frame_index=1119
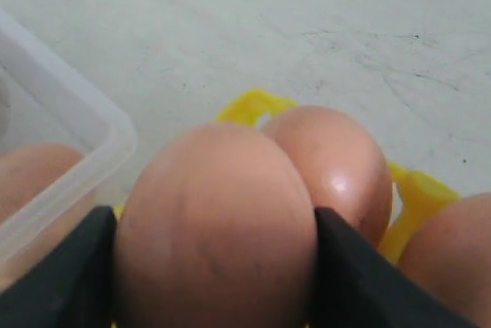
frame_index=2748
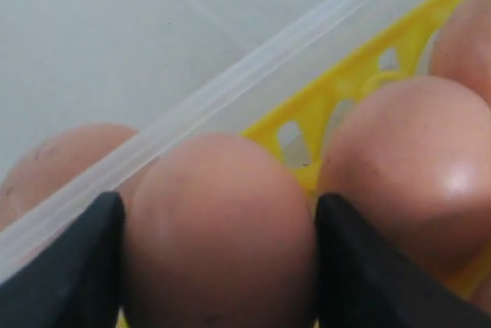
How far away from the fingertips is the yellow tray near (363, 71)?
86mm
